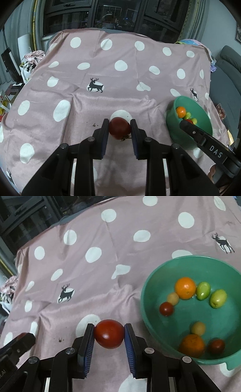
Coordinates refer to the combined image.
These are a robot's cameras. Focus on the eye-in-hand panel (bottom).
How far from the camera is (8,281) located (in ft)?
1.85

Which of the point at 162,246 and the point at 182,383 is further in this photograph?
the point at 162,246

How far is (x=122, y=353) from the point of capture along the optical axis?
0.21 m

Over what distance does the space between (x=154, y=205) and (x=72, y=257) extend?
42.5 centimetres

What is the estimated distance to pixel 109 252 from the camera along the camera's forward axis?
44.3 cm

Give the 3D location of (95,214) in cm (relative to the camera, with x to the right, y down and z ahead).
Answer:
(-10.1, -34.9, 46.9)

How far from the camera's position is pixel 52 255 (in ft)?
1.72

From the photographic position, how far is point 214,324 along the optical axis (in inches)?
7.40

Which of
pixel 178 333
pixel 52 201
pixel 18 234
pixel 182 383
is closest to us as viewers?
pixel 182 383

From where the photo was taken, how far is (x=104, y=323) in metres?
0.11

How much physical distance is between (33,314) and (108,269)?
309 millimetres

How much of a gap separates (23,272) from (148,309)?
2.170 ft

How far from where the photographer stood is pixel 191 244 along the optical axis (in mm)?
366

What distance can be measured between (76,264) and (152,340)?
1.345 feet

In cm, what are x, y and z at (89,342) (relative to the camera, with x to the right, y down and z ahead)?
(-2.3, 3.7, 8.9)

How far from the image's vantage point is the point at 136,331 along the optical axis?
0.21 m

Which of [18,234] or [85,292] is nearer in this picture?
[85,292]
